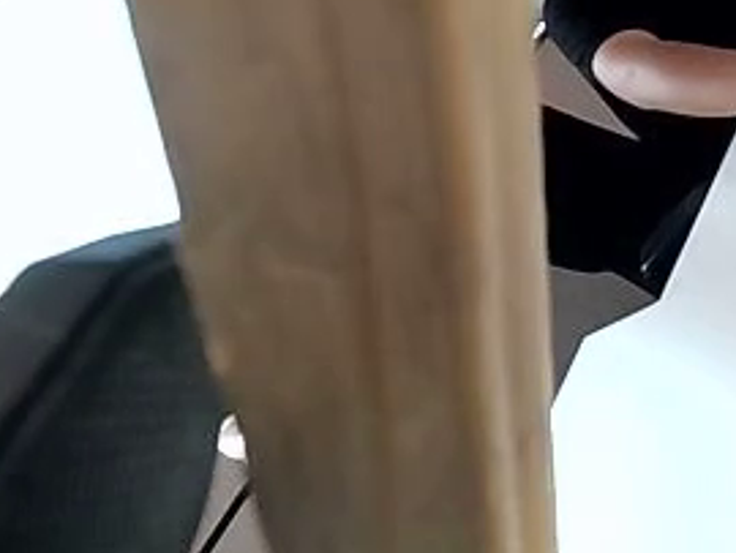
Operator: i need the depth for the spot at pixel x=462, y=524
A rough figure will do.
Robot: ~67 millimetres
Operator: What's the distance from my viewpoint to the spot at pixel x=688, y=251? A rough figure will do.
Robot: ~766 millimetres
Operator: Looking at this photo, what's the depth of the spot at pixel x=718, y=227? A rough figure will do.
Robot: ~736 millimetres
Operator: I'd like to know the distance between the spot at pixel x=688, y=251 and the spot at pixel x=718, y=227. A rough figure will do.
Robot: ~41 millimetres
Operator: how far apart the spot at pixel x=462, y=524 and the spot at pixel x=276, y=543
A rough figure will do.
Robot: ~15 millimetres
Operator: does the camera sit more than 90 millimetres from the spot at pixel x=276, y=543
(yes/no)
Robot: no
